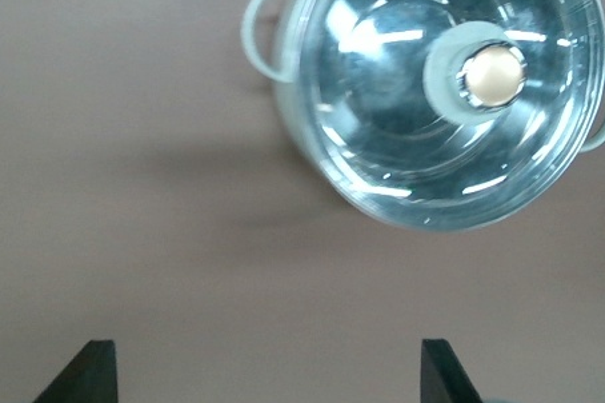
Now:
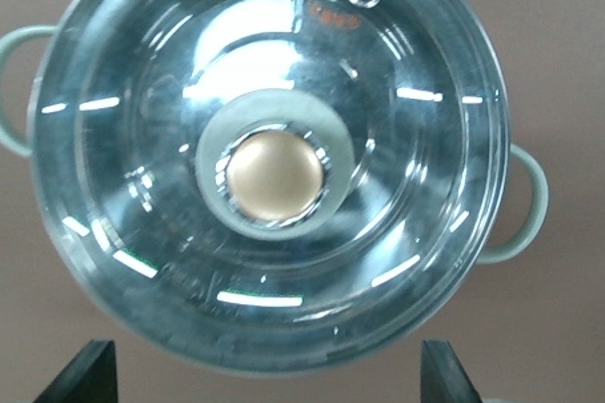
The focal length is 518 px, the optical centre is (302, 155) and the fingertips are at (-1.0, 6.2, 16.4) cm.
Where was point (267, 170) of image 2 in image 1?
[495, 71]
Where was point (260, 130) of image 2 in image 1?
[486, 45]
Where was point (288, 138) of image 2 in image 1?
[503, 50]
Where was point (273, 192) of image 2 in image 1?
[497, 87]
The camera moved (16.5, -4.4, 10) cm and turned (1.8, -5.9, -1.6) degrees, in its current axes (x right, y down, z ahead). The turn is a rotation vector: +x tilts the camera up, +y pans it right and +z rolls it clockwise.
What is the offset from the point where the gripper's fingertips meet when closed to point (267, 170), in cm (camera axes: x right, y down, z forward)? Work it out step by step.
Match in image 1: (495, 71)
Lens distortion: small
Without the rotation = (495, 71) rotated by (-1.8, 5.9, 1.6) degrees = (560, 91)
Disparity in x = 560 − 267 = 293 px
Pixels from centre = 560 − 302 = 258 px
Depth = (focal length × move right − pixels from centre × move ahead) ÷ disparity = (518 × 16.5 − 258 × 10) ÷ 293 = (8547 − 2580) ÷ 293 = 5967 ÷ 293 = 20.4 cm
Right of the camera = (x − centre x) × depth ÷ focal length = (267 − 302) × 20.4 ÷ 518 = -1.4 cm
Down from the camera = (y − centre y) × depth ÷ focal length = (170 − 155) × 20.4 ÷ 518 = 0.6 cm
Offset = (right, down, depth) − fingertips = (-1.4, 0.6, 20.4) − (-1.0, 6.2, 16.4) = (-0.4, -5.6, 4.0) cm
Is that point where the fingertips would close? no
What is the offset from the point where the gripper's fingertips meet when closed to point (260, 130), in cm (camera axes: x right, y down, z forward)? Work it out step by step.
Match in image 1: (486, 45)
Lens distortion: small
Without the rotation = (486, 45) rotated by (-1.8, 5.9, 1.6) degrees = (550, 64)
Disparity in x = 550 − 260 = 290 px
Pixels from centre = 550 − 302 = 248 px
Depth = (focal length × move right − pixels from centre × move ahead) ÷ disparity = (518 × 16.5 − 248 × 10) ÷ 290 = (8547 − 2480) ÷ 290 = 6067 ÷ 290 = 20.9 cm
Right of the camera = (x − centre x) × depth ÷ focal length = (260 − 302) × 20.9 ÷ 518 = -1.7 cm
Down from the camera = (y − centre y) × depth ÷ focal length = (130 − 155) × 20.9 ÷ 518 = -1.0 cm
Offset = (right, down, depth) − fingertips = (-1.7, -1.0, 20.9) − (-1.0, 6.2, 16.4) = (-0.7, -7.2, 4.5) cm
Is that point where the fingertips would close? no
